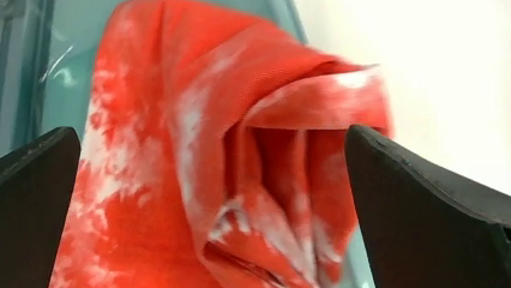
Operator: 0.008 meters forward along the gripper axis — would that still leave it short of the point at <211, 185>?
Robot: yep
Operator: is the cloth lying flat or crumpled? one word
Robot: crumpled
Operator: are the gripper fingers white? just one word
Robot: black
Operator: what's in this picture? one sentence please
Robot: a crumpled piece of orange-red and white mottled fabric lies on a pale bluish surface, with dark gripper fingers at either side.
